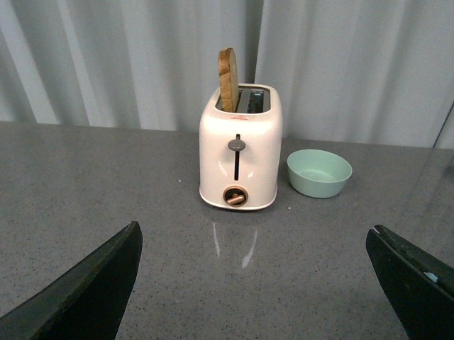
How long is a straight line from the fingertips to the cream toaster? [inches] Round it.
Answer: 11 in
